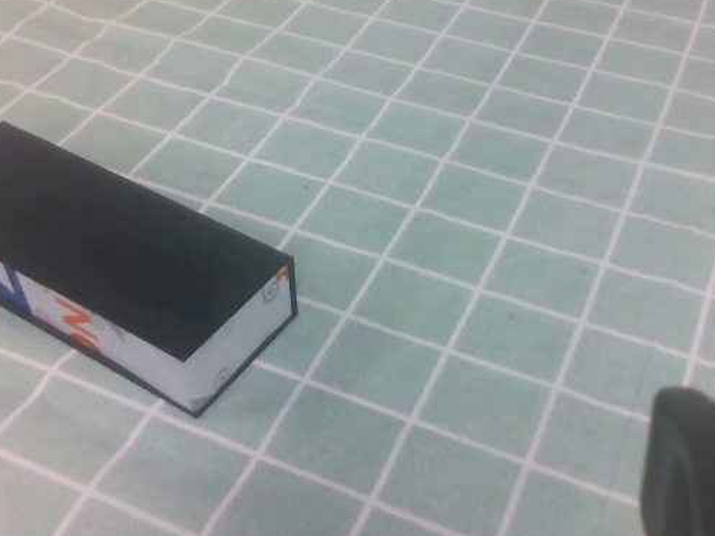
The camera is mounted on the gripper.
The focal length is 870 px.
Question: From this vantage point, how far off is the spot at pixel (509, 492)? Tell me briefly.
Answer: The camera is 32.4 cm from the spot at pixel (509, 492).

Question: Which sits closer to the camera, the spot at pixel (49, 320) or the spot at pixel (208, 175), in this frame? Tell me briefly.
Answer: The nearer one is the spot at pixel (49, 320).

Question: Between the spot at pixel (3, 321) and the spot at pixel (426, 139), what's closest to the camera? Tell me briefly.
Answer: Pretty sure it's the spot at pixel (3, 321).

Question: depth from camera for the spot at pixel (222, 419)
Tell me briefly.
Answer: Approximately 34.8 cm.

